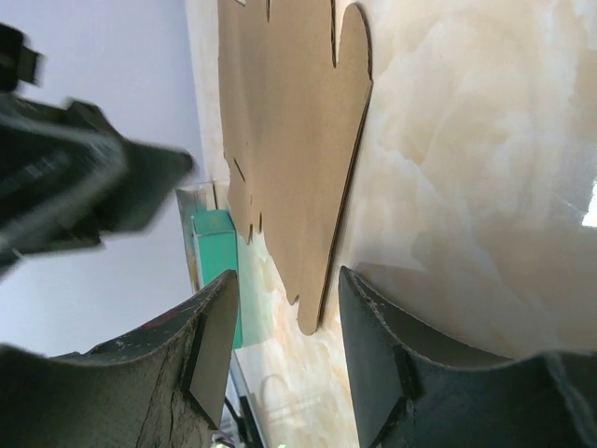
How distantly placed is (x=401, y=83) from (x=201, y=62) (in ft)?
1.285

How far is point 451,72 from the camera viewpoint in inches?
3.28

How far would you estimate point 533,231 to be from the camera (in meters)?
0.071

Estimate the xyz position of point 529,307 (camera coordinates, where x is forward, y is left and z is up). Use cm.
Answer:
(7.4, -4.7, -1.7)

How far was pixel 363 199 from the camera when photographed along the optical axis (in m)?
0.130

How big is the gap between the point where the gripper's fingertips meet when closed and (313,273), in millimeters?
39

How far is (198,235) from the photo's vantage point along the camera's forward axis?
0.374m

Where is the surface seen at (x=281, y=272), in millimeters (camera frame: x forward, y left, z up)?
(244, 11, -30)

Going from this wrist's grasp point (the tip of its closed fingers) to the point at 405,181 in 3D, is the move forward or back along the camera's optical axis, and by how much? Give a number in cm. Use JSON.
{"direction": "back", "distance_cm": 4.3}

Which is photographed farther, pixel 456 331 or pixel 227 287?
pixel 227 287

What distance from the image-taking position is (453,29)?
0.265 feet

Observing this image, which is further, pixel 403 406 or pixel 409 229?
pixel 409 229

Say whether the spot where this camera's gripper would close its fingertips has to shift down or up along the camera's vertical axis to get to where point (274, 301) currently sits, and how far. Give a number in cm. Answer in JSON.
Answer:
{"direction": "down", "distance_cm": 3.6}

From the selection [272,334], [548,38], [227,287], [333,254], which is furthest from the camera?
[272,334]

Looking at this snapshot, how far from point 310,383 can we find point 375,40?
194 millimetres

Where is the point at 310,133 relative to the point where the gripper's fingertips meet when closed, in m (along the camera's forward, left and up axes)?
(0.015, -0.009, 0.062)

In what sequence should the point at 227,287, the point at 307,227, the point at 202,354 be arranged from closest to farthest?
the point at 202,354 → the point at 227,287 → the point at 307,227

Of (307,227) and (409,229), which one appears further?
(307,227)

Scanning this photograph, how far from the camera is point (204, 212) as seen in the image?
409mm

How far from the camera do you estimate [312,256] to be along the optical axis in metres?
0.184

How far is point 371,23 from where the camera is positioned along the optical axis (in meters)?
0.109

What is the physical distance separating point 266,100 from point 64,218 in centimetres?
12.4

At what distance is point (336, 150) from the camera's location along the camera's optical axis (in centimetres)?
14.1

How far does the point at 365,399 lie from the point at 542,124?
77 millimetres

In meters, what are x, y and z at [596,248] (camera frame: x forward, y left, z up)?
(0.061, -0.050, -0.004)

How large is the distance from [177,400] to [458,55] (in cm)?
9.4

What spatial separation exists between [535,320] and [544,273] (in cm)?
1.1
